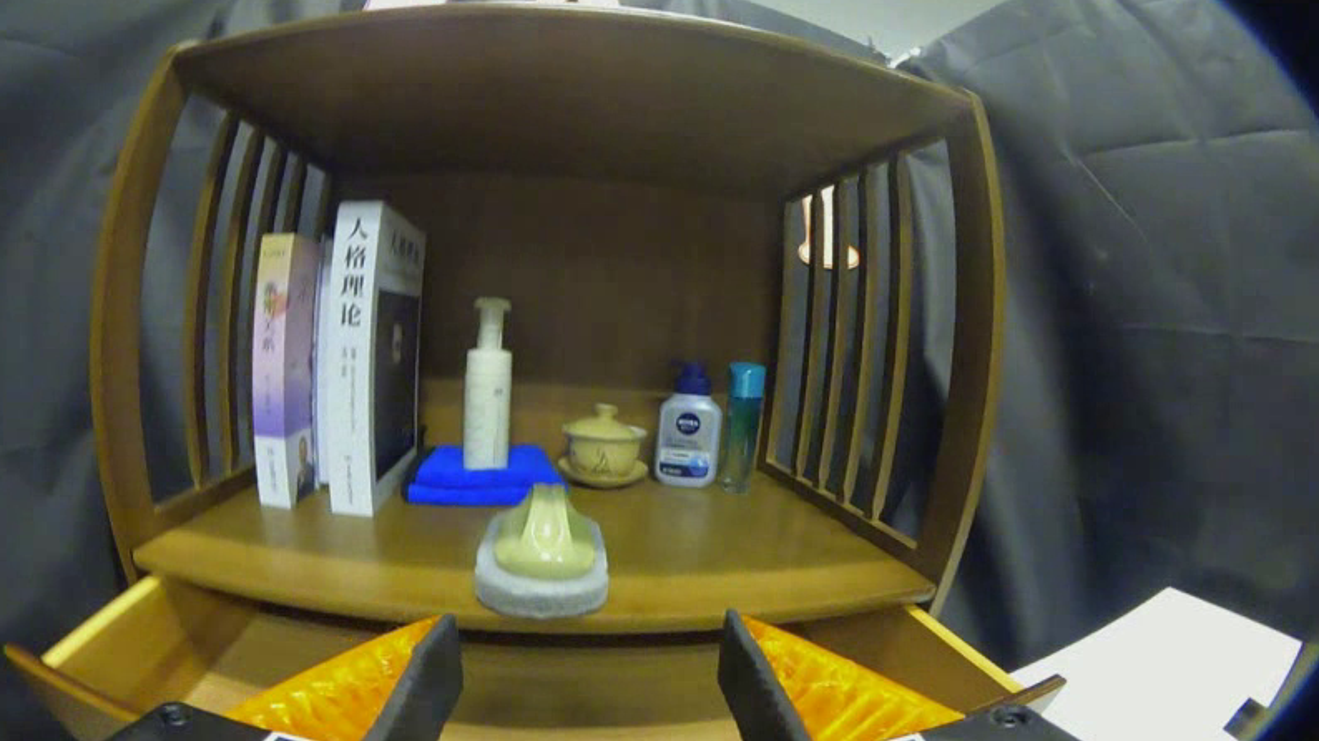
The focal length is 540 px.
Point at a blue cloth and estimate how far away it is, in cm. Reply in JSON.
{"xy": [479, 487], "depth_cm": 44.5}
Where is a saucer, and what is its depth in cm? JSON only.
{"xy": [605, 482], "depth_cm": 50.3}
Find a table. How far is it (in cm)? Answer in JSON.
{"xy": [725, 564], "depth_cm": 35.1}
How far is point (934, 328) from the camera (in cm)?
98.8
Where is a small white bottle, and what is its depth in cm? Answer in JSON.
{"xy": [688, 431], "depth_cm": 52.8}
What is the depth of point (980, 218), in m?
0.264
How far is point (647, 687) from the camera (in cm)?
34.1
